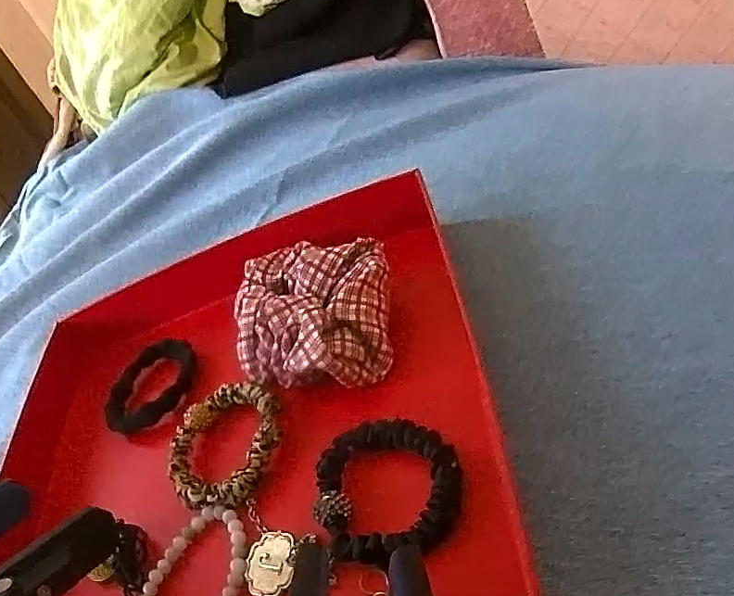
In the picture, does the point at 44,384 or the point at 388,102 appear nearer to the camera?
the point at 44,384

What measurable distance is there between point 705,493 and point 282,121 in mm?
417

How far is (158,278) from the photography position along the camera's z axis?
0.308 metres

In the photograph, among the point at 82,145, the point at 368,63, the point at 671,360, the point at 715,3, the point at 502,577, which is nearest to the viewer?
the point at 502,577

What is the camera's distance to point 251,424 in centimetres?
23.8

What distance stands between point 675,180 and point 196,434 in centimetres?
26.7

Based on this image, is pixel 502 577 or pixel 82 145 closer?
pixel 502 577

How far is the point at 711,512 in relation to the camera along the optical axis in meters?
0.142

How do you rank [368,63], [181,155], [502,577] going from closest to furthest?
[502,577]
[181,155]
[368,63]

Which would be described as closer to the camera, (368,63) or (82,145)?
(368,63)

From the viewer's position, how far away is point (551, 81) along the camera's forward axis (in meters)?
0.397

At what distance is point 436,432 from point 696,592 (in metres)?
0.103

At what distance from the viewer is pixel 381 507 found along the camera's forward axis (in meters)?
0.186

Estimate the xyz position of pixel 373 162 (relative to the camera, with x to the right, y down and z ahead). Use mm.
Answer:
(4, -93, 383)

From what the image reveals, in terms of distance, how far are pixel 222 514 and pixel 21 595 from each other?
0.300 ft

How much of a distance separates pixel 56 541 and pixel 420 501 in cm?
12.0

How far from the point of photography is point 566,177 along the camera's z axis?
293 mm

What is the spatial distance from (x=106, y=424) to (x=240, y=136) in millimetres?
274

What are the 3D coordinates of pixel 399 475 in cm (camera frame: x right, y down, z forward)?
(1.2, 6.2, 19.3)

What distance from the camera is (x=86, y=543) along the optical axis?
151 millimetres

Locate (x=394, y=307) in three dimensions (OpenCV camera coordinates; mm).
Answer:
(12, 4, 260)

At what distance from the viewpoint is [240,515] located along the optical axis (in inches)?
7.98

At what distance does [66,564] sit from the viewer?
13.7cm
